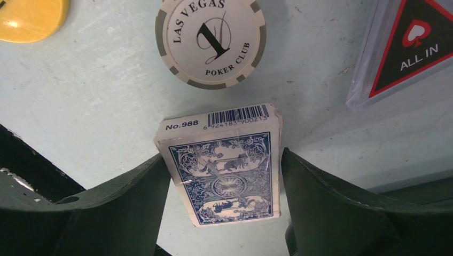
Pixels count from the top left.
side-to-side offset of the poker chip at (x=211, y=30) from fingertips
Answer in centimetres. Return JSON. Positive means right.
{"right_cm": -0.4}

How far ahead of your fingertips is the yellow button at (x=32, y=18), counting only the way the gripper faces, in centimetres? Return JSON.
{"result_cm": 1.4}

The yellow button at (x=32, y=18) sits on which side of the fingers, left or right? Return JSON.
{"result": "left"}

